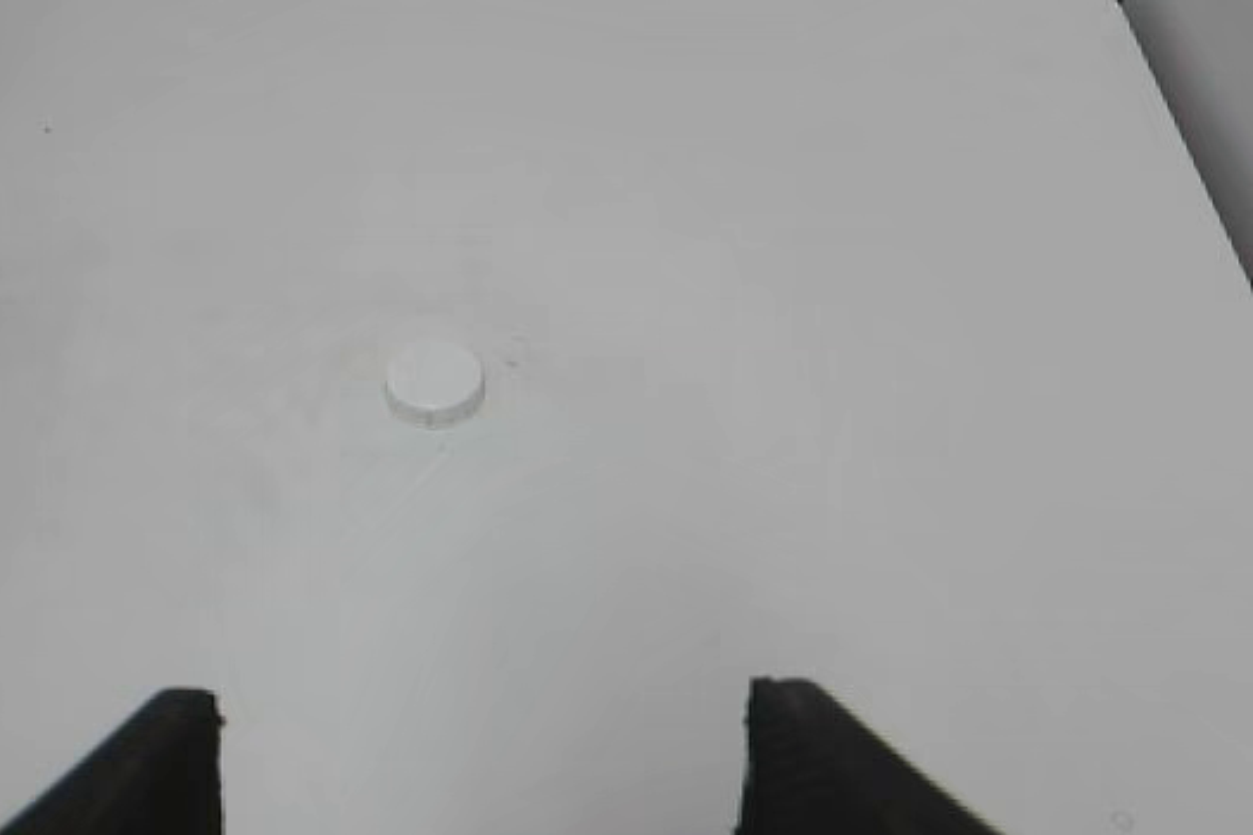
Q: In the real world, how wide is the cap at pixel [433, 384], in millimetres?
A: 41 millimetres
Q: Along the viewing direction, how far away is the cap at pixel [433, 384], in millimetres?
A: 465 millimetres
